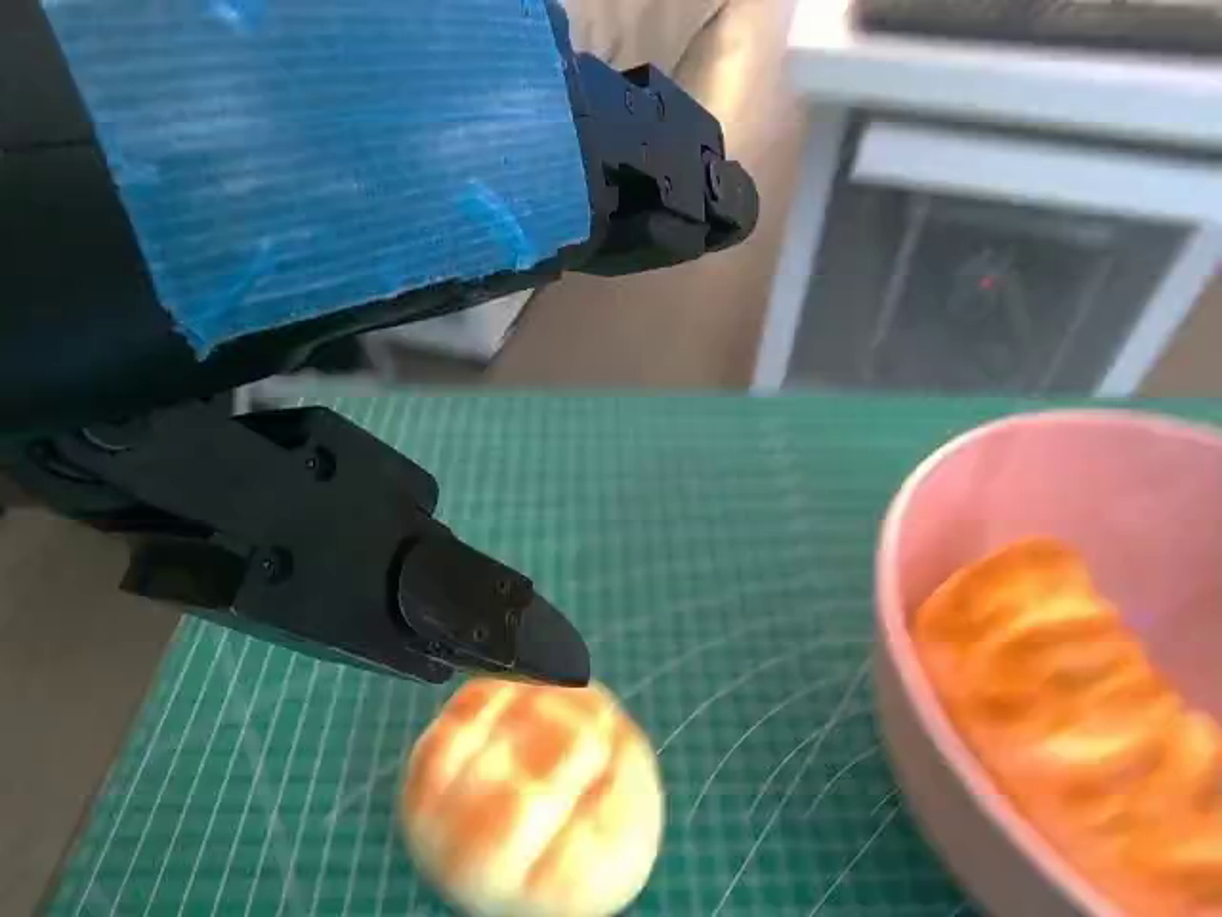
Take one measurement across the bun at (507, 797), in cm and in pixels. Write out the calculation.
True size ≈ 7.7 cm
Edge pixels: (400, 797), (663, 797)
Apparent size = 663 - 400 = 263 px
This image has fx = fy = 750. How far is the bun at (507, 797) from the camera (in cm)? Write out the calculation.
Distance = focal length · true size / apparent size = 750 · 7.7 / 263 = 22.0 cm
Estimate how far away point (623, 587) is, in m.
0.319
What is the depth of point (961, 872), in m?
0.188
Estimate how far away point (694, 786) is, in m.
0.257
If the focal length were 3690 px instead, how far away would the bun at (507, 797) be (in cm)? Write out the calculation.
Distance = focal length · true size / apparent size = 3690 · 7.7 / 263 = 108.0 cm
